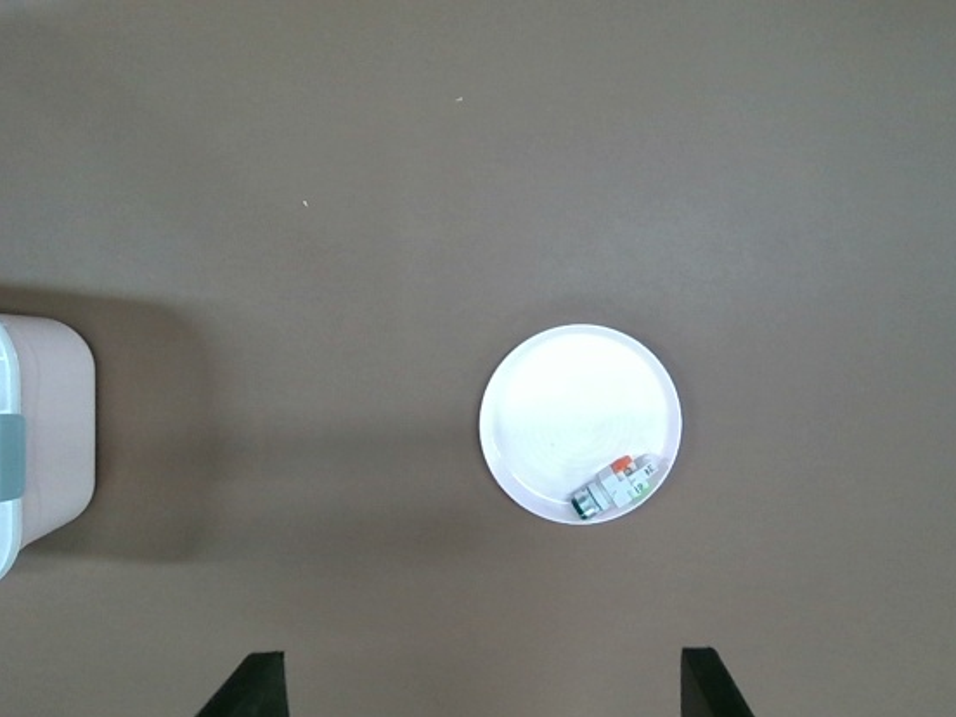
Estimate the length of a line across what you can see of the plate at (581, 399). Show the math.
Physical size ≈ 18.5 cm
Edges: (480, 424), (681, 424)
Size in the image = 681 − 480 = 201 px
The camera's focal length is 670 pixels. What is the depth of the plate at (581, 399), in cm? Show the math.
Depth = focal length × physical size / size in the image = 670 × 18.5 / 201 = 61.7 cm
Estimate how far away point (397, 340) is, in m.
0.624
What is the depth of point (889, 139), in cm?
59.2
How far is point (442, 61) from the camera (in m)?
0.590
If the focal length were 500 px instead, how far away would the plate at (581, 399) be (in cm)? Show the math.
Depth = focal length × physical size / size in the image = 500 × 18.5 / 201 = 46.0 cm
